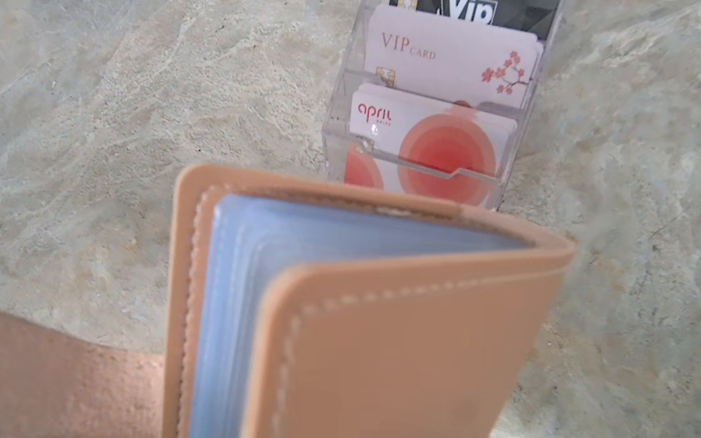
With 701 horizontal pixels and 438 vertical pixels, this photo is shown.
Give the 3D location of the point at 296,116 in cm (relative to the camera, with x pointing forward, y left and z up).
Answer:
(32.0, 3.9, 6.5)

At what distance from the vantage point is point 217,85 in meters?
0.34

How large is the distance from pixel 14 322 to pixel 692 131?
1.077 feet

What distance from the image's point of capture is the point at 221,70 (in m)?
0.35

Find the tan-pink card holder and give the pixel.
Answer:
[383, 381]

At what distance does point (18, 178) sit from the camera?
0.35 metres

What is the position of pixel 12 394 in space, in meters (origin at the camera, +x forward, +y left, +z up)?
(0.076, 0.063, -0.031)

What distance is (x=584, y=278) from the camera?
9.83 inches

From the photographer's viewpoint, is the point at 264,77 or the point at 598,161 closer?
the point at 598,161

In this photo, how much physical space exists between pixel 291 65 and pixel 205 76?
0.227 feet

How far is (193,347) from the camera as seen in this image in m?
0.08

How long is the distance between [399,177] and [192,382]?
19.8cm

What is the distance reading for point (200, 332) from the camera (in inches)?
3.05

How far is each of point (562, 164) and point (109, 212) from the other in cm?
31.5

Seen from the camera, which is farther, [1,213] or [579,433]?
[1,213]

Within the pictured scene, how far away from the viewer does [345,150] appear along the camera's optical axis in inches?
10.41

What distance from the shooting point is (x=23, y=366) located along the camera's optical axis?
79 mm

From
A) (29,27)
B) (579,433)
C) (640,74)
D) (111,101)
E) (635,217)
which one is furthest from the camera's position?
(29,27)

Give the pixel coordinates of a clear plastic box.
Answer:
(416,184)
